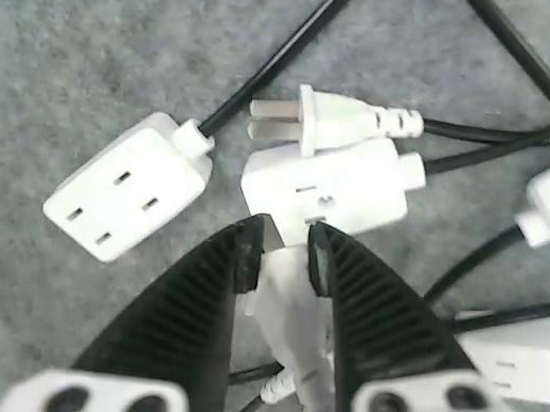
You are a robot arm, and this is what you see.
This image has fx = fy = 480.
**Would shifting the white outlet socket at 326,189 to the right, in the camera's view, reduce its clearance from the white three-slot socket at 128,181?**
no

**If a cursor that belongs on the white outlet socket at 326,189 sat on the white three-slot socket at 128,181 instead, which way would it be off, left or right?**
left

